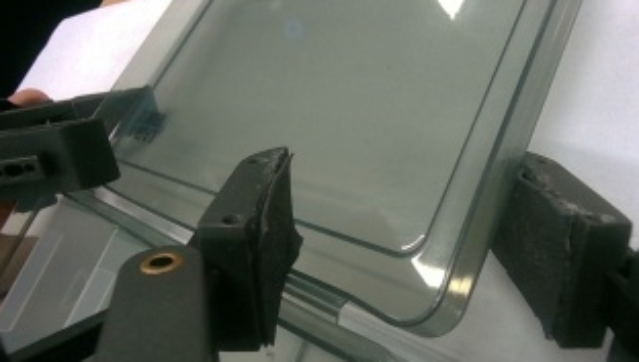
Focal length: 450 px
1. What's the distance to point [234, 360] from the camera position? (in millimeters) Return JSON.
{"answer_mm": 137}
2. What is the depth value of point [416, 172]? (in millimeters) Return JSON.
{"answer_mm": 113}
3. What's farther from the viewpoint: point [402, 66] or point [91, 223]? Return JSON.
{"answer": "point [91, 223]"}
